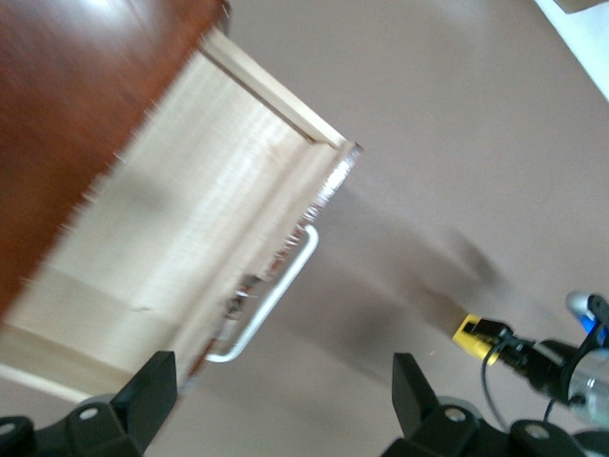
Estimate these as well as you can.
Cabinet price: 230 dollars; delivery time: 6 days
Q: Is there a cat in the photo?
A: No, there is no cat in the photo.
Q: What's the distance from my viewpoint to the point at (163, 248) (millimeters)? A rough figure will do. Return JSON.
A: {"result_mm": 374}
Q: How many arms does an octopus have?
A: An octopus has eight arms.
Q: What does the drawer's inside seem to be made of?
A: Pale wood
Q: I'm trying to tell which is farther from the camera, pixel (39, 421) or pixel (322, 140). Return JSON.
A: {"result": "pixel (39, 421)"}
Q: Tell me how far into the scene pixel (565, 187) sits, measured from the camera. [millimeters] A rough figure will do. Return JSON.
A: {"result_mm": 599}
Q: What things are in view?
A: An open drawer, black gripper fingers, a yellow-tipped device, and a plain floor
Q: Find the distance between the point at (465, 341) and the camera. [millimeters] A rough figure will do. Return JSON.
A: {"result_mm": 578}
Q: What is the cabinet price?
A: The cabinet price is 230 dollars.
